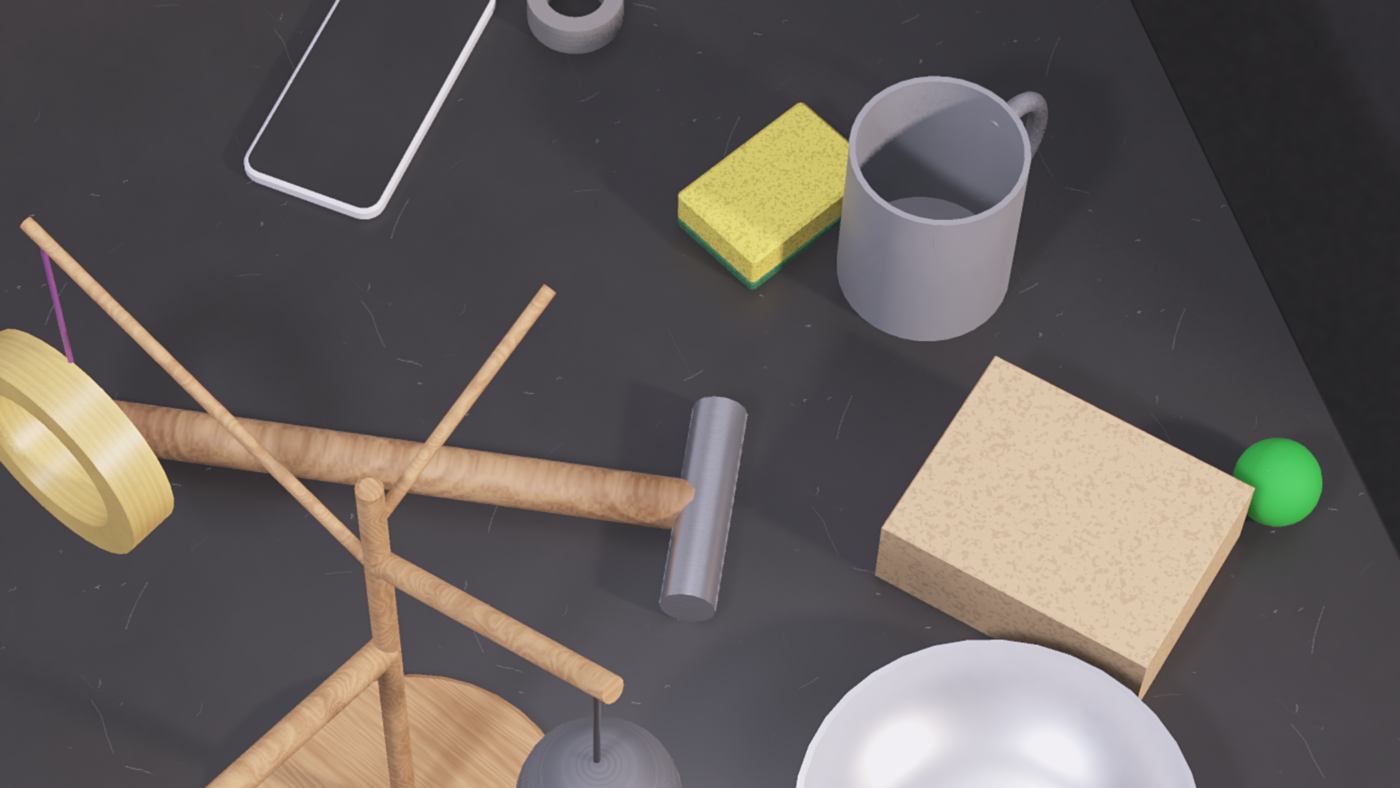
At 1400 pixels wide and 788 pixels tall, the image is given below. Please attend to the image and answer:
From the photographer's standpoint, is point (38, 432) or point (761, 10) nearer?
point (38, 432)

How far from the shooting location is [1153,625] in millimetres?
1614

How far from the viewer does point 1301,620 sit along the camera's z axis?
167.2cm

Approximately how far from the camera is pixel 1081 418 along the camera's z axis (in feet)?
5.48

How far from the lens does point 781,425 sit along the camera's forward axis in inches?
67.77

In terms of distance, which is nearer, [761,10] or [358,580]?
[358,580]

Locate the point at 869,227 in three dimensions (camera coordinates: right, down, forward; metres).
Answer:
(0.082, -0.081, 1.689)

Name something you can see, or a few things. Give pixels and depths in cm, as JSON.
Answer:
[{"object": "sponge", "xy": [769, 196], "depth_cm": 175.9}, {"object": "ball", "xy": [1280, 481], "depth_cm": 166.5}]

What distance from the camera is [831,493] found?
1702 millimetres

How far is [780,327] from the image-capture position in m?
1.75

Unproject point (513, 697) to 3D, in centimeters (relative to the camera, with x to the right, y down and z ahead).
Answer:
(-8.8, 14.3, 164.0)

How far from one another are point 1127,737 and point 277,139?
53.9cm

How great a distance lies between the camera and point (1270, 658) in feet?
5.45

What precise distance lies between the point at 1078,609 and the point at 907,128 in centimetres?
27.0

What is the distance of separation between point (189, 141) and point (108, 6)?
100 mm

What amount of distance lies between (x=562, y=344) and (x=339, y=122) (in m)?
0.17

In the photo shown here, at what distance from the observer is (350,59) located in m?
1.82
